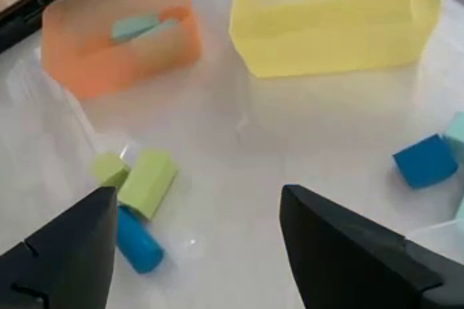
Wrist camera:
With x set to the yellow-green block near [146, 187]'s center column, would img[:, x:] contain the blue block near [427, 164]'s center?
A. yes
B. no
A
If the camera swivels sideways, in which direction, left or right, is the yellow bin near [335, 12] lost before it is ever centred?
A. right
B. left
B
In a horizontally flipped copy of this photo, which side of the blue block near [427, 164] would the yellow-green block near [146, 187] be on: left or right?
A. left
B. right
B
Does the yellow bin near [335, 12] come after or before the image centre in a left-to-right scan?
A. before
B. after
B
